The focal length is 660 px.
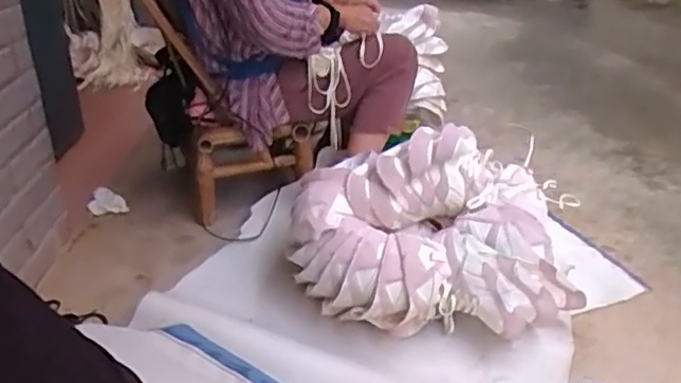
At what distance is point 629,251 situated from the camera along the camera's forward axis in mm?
1552

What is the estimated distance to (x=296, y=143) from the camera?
1.59m

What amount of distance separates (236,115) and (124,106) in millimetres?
956

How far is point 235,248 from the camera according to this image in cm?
146.6

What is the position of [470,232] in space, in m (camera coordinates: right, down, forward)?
(0.234, 0.074, 1.185)

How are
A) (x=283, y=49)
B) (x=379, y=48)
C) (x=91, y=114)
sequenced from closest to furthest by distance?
(x=283, y=49) < (x=379, y=48) < (x=91, y=114)

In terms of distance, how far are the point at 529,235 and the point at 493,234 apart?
65mm

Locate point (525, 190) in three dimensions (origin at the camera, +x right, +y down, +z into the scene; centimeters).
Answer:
(39.9, -0.1, 141.5)

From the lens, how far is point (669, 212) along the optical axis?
178.6cm

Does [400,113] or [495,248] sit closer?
[495,248]

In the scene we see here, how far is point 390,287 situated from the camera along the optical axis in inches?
44.58

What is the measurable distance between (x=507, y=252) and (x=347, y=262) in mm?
284

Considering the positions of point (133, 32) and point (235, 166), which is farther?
point (133, 32)

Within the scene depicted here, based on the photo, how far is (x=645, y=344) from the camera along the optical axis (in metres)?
1.24

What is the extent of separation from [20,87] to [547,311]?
106.8cm

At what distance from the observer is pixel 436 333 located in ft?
4.04

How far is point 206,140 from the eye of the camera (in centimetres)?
149.6

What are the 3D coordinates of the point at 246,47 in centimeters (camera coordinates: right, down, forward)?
(-19.9, -30.6, 139.1)

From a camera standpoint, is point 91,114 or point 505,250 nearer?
point 505,250

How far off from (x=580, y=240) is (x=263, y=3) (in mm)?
916

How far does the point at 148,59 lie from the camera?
8.383 ft

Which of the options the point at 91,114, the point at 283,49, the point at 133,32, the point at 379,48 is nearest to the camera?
the point at 283,49

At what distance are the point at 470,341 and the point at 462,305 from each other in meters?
0.07
